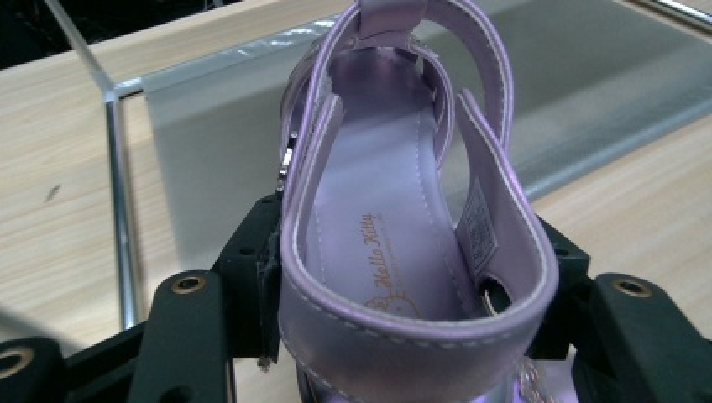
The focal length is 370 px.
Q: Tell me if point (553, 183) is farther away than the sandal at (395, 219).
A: Yes
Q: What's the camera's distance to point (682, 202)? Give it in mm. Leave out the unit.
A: 210
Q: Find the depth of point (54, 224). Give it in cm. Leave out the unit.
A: 23.9
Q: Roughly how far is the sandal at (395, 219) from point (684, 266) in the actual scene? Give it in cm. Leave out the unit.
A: 17.4
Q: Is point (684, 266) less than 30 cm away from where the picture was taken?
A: Yes
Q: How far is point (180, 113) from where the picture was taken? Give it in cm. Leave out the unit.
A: 29.8
